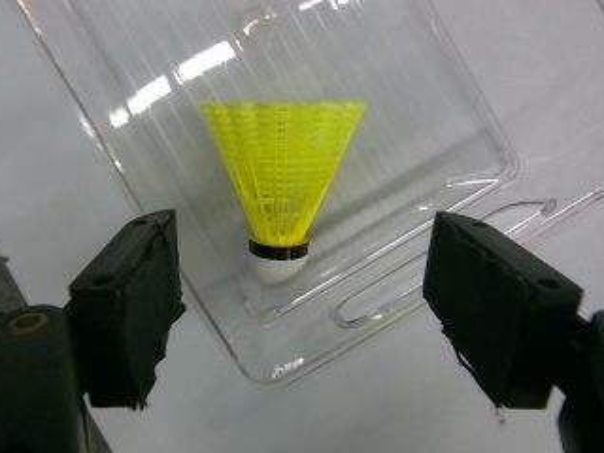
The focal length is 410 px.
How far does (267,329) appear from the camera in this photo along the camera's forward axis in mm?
198

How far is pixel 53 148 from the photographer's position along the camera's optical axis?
18.2cm

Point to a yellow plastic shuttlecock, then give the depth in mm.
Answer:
(285, 174), 159 mm

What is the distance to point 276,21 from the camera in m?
0.192

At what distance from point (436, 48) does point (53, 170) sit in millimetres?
192

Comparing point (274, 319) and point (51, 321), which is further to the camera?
point (274, 319)

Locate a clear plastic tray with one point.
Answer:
(450, 114)

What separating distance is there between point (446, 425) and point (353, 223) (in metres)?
0.114

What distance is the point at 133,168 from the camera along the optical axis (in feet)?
0.614

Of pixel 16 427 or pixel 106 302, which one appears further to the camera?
pixel 106 302

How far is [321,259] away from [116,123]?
4.62 inches

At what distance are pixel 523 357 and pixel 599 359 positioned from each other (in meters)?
0.012

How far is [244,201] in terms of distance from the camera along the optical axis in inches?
6.51

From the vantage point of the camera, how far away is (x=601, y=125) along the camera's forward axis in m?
0.214

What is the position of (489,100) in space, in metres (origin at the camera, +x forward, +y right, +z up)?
(0.206, 0.090, 0.061)

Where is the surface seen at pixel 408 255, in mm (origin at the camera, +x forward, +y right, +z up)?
(205, 51, -14)

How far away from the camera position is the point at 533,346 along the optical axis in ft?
0.251

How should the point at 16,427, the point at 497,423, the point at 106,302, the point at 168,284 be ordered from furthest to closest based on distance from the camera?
1. the point at 497,423
2. the point at 168,284
3. the point at 106,302
4. the point at 16,427

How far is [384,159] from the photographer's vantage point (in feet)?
0.659
